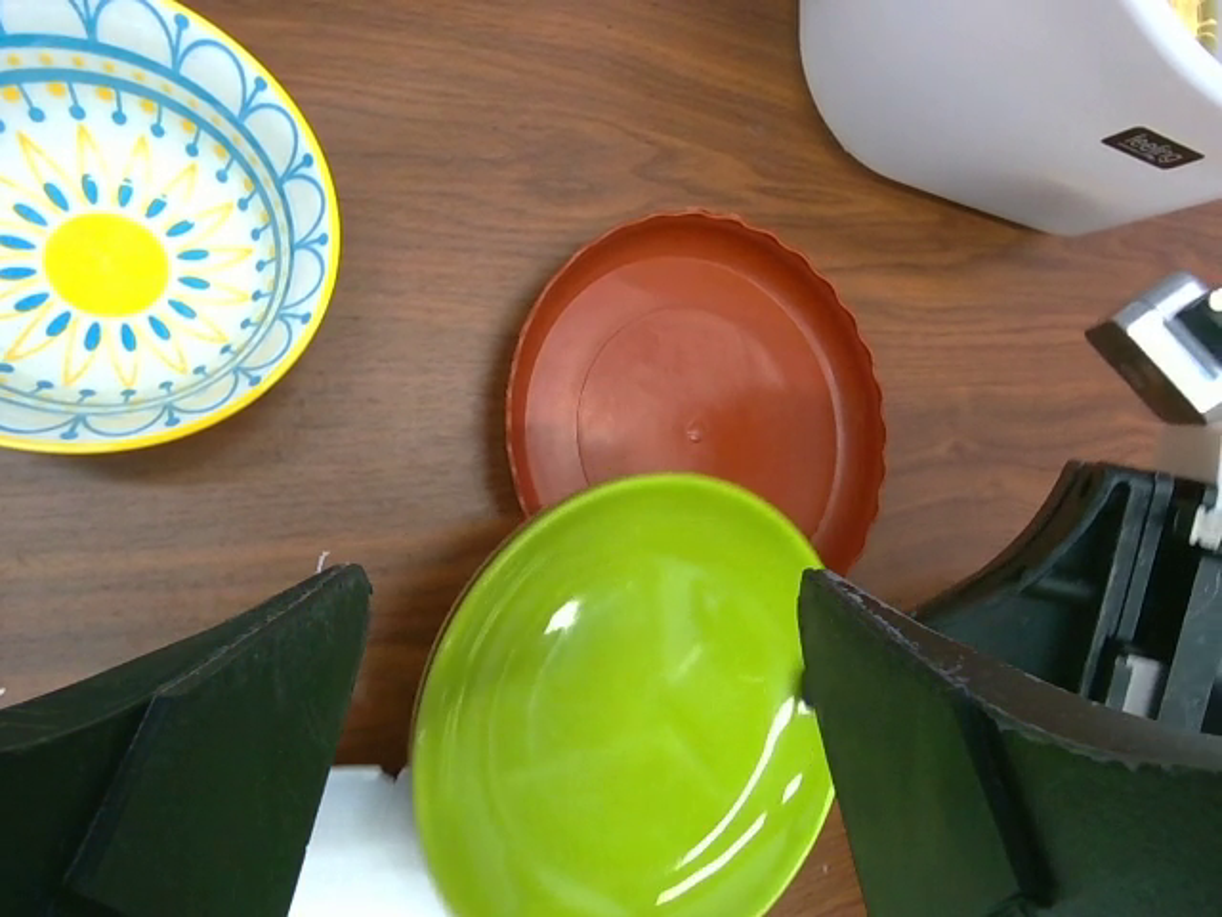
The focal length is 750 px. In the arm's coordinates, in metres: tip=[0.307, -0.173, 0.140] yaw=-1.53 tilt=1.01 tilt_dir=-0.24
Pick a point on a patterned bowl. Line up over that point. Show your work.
Patterned bowl: pixel (172, 214)
Where the gripper would land: (507, 577)
Gap right in the image ≈ -0.091 m
Gap up in the image ≈ 0.108 m
Image right, in the arm's axes = (cos(yaw), sin(yaw)) = (cos(-1.53), sin(-1.53)) = (0.041, -0.999)
Image up, in the arm's axes = (-sin(yaw), cos(yaw)) = (0.999, 0.041)
Move = gap right · image right + gap up · image up = -0.091 · (0.041, -0.999) + 0.108 · (0.999, 0.041) = (0.104, 0.095) m
New position = tip + move = (0.307, -0.173) + (0.104, 0.095) = (0.411, -0.078) m
Length of the move = √(0.104² + 0.095²) = 0.141 m
Lined up before the move (within 0.02 m)? 0.141 ≥ 0.02, so no
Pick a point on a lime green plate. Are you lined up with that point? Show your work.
Lime green plate: pixel (617, 755)
Where the gripper would land: (507, 577)
Gap right in the image ≈ 0.041 m
Gap up in the image ≈ -0.056 m
Image right, in the arm's axes = (cos(yaw), sin(yaw)) = (cos(-1.53), sin(-1.53)) = (0.041, -0.999)
Image up, in the arm's axes = (-sin(yaw), cos(yaw)) = (0.999, 0.041)
Move = gap right · image right + gap up · image up = 0.041 · (0.041, -0.999) + (-0.056) · (0.999, 0.041) = (-0.054, -0.043) m
New position = tip + move = (0.307, -0.173) + (-0.054, -0.043) = (0.253, -0.216) m
Length of the move = √((-0.054)² + (-0.043)²) = 0.069 m
Lined up (within 0.02 m)? 0.069 ≥ 0.02, so no
